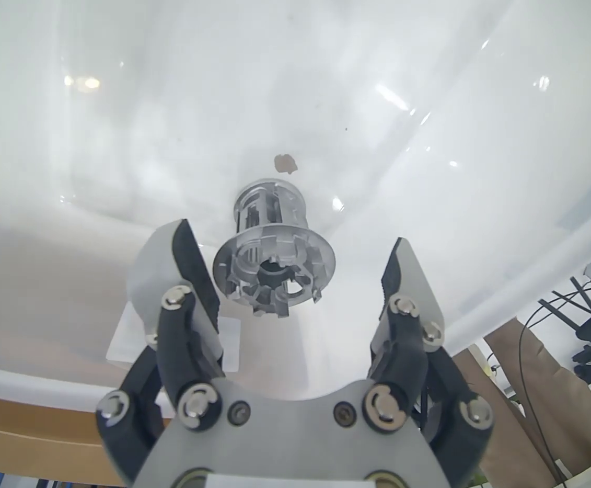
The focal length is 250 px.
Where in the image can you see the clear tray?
(108, 119)

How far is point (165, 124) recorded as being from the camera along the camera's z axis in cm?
12.1

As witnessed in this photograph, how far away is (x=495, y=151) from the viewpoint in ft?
0.523

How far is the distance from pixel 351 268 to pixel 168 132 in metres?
0.163

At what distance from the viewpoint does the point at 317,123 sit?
0.445 ft

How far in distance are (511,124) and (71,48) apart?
0.233 meters

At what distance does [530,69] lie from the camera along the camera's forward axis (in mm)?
128

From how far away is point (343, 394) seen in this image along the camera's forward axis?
0.064 metres

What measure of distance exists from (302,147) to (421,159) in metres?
0.076

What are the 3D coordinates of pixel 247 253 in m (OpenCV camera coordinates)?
(-0.022, 0.005, 0.117)

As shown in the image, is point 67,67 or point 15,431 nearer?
point 67,67

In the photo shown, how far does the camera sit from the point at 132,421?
0.062 metres

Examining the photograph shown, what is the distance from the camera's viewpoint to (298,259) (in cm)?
12.2

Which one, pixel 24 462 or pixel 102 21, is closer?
pixel 102 21

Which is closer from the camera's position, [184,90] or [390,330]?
[390,330]

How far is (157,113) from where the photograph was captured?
11.7cm

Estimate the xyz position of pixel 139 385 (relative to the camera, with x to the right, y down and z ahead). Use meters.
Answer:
(-0.047, 0.043, 0.071)

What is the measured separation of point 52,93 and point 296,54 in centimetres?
11.6

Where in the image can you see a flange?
(270,224)
